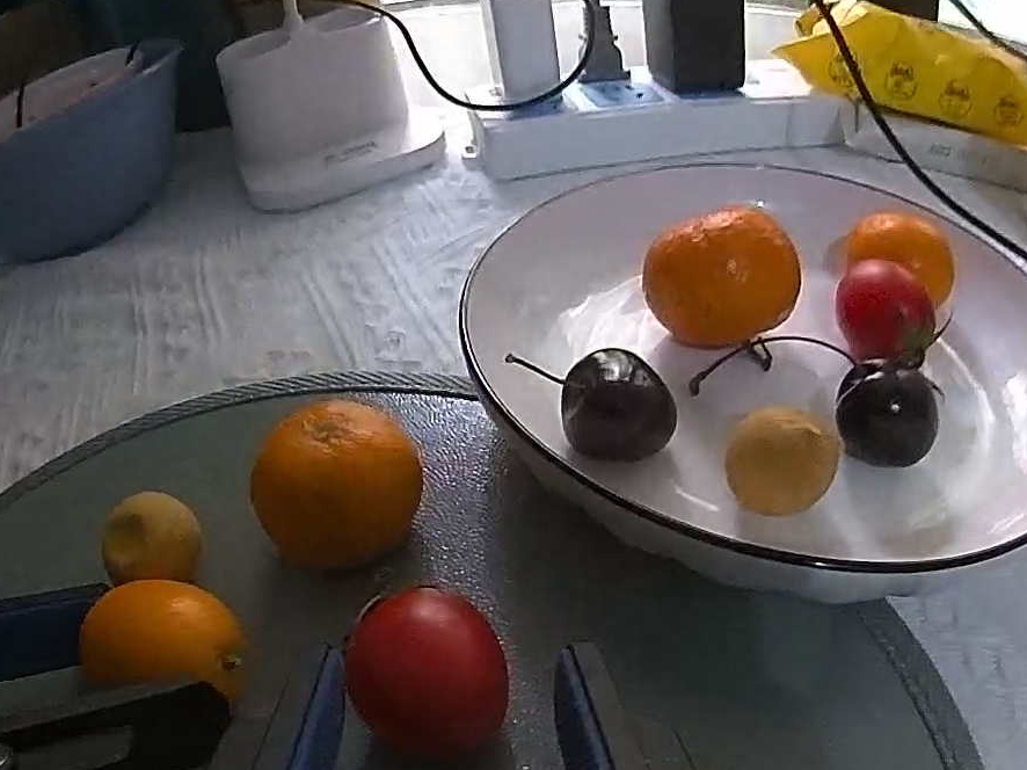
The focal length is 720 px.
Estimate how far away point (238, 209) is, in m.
0.323
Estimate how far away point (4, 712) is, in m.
0.152
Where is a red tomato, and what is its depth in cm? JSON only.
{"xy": [427, 670], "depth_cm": 11.9}
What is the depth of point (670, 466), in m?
0.163
